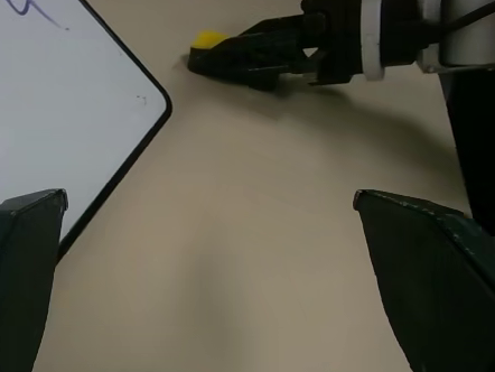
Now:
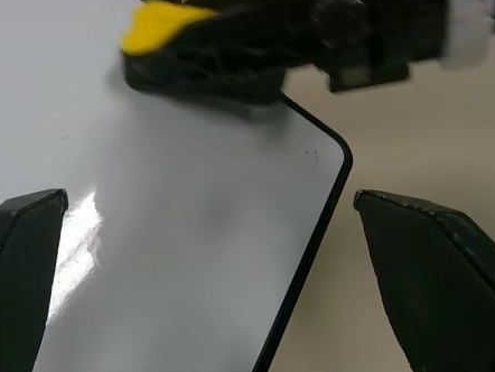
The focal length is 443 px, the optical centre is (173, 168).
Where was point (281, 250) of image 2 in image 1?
[105, 165]
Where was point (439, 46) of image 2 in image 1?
moved
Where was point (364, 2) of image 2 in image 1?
moved
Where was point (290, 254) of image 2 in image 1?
[112, 170]
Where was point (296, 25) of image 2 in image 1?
moved
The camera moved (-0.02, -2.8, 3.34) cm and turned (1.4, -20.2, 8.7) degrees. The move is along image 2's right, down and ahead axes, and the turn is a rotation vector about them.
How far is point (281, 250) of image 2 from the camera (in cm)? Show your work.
Same point in image 1: (105, 165)
Lens distortion: small
Without the rotation = (105, 165) rotated by (-1.4, 20.2, -8.7) degrees = (263, 174)
Disparity in y = 174 - 250 = -76 px
Pixels from centre = 174 - 168 = 6 px
Depth = (focal length * move down - pixels from centre * move ahead) / disparity = (443 * (-2.8) - 6 * 3.34) / (-76) = (-1240.4 - 20.04) / (-76) = -1260.44 / (-76) = 16.6 cm
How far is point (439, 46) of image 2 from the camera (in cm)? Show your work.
Same point in image 1: it moved, so can't triangulate
Depth by eye ≈ 12.6 cm
